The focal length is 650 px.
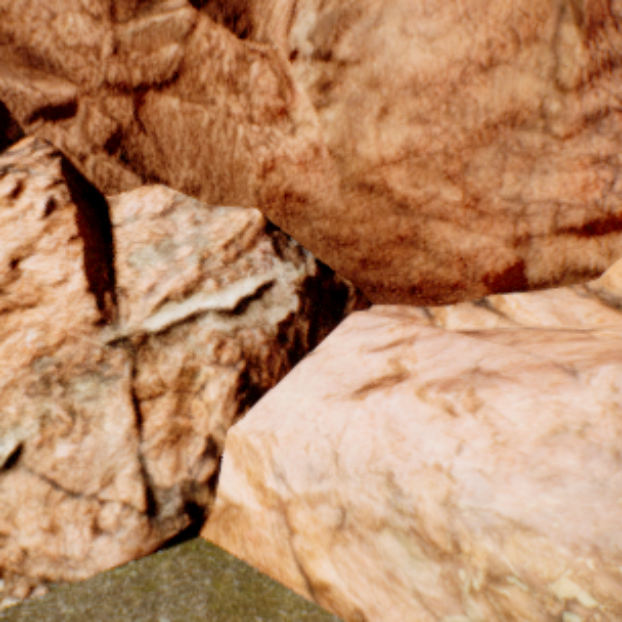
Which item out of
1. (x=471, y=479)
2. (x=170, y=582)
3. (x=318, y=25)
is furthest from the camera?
(x=318, y=25)

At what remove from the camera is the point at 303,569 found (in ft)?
22.3

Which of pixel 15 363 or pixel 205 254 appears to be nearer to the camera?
pixel 15 363

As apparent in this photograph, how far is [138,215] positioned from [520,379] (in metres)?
5.25

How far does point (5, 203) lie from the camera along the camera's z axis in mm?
7857

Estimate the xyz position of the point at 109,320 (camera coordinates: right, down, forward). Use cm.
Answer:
(-241, 10, 753)

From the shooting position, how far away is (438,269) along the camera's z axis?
30.6ft

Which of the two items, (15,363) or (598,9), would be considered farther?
(598,9)

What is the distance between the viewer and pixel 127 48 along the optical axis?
8056mm

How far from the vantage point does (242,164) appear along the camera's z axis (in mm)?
8586

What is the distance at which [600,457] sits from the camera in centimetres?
607

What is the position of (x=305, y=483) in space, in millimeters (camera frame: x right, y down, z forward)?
(-95, 1763, 6905)

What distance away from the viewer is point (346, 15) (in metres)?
7.77

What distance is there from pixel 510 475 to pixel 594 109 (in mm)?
4680

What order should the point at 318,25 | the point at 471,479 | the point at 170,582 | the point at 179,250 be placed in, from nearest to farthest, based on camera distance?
the point at 471,479, the point at 170,582, the point at 318,25, the point at 179,250

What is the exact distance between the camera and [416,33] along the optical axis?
7.75 meters

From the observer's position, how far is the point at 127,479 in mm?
7185

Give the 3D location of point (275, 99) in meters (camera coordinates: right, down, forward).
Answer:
(-0.48, -2.67, 8.09)

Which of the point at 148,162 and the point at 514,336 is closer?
the point at 514,336

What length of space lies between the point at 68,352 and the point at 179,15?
14.4 ft

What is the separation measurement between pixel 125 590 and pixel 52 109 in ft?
20.4

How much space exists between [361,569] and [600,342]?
351cm

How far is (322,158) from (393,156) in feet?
2.91
